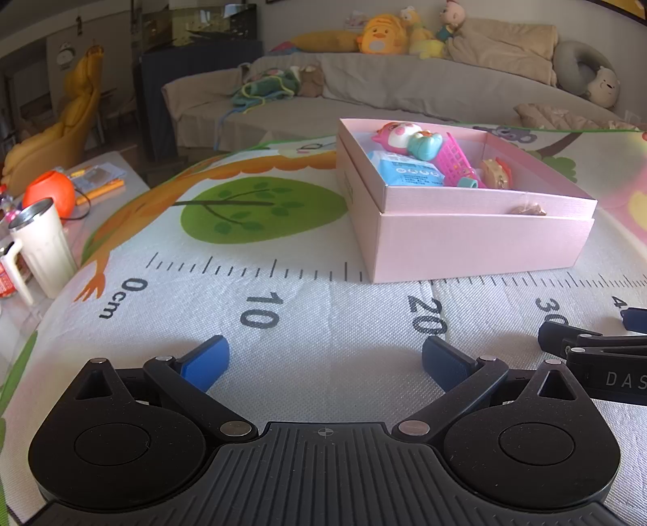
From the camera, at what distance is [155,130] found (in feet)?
5.691

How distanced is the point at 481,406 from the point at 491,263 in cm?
14.8

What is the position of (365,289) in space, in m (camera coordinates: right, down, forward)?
(0.026, 0.015, 0.192)

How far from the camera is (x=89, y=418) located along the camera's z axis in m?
0.050

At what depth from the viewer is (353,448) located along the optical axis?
5.4 cm

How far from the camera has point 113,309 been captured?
168 mm

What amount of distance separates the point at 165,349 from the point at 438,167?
294 millimetres

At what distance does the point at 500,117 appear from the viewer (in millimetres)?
907

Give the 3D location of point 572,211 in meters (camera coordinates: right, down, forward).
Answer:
(0.189, -0.042, 0.171)

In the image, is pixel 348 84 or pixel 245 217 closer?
pixel 245 217

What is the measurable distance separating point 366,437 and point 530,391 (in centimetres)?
5.0

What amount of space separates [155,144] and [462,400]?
231.0cm

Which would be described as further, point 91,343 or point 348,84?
point 348,84

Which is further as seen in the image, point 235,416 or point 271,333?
point 271,333

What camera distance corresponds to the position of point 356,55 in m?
1.265

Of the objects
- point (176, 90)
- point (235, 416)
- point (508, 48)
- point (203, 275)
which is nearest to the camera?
point (235, 416)

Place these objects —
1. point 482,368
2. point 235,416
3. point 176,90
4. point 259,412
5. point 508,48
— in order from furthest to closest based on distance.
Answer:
point 176,90 → point 508,48 → point 259,412 → point 482,368 → point 235,416

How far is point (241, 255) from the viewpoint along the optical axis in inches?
8.74

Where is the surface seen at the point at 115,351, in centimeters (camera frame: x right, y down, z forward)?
(-12.4, 5.0, 14.3)

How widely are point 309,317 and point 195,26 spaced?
102.54 inches

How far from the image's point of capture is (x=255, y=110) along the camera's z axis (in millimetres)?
1198

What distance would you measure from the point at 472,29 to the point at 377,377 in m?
1.430

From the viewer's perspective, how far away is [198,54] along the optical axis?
162.4 centimetres
